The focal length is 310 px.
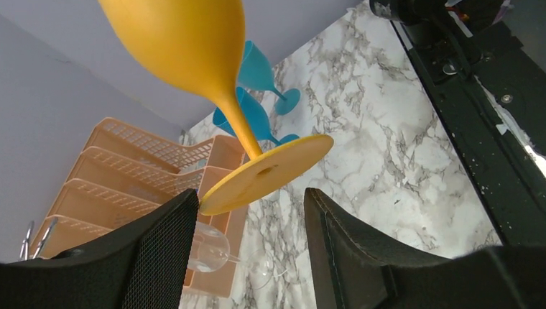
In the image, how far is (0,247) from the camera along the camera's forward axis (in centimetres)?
57.8

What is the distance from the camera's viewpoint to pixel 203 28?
0.16 meters

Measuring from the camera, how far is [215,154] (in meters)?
0.69

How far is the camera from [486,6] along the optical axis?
1.629 feet

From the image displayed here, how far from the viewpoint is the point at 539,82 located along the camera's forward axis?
15.25 inches

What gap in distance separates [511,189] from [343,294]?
0.37 metres

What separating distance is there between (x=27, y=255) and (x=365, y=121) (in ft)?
2.32

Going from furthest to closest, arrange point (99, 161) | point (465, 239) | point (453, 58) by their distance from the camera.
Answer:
point (99, 161)
point (453, 58)
point (465, 239)

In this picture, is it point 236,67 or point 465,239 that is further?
point 465,239

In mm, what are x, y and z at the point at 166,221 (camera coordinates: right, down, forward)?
(-35, 22, 100)

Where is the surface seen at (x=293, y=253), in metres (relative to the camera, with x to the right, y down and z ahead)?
(0.034, 0.164, 0.514)

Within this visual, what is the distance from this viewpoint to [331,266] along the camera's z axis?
9.5 cm

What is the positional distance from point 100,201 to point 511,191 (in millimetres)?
769

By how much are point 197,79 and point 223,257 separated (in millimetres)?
360

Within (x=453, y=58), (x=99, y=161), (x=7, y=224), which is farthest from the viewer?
(x=99, y=161)

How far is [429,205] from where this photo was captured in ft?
1.33

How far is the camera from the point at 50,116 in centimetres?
76.5

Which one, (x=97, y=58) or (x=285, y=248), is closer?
(x=285, y=248)

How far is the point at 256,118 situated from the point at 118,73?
60.4cm

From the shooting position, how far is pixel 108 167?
29.48 inches

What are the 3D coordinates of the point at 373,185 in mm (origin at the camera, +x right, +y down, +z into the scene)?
(153, 48, 475)

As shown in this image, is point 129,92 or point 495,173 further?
point 129,92

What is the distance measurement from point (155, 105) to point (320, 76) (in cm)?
60.5
